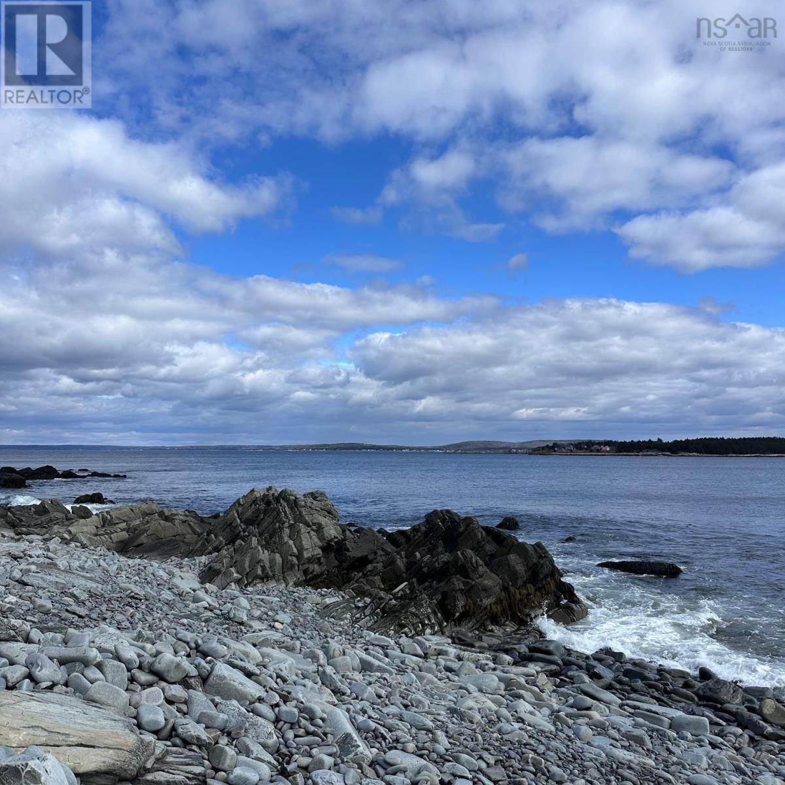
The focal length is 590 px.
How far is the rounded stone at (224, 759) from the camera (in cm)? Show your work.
Edges: (208, 756), (236, 756)
True size ≈ 29.1 cm
Size in pixels = 236 − 208 = 28 px
Distance = focal length × true size ÷ size in pixels = 590 × 29.1 ÷ 28 = 613.2 cm
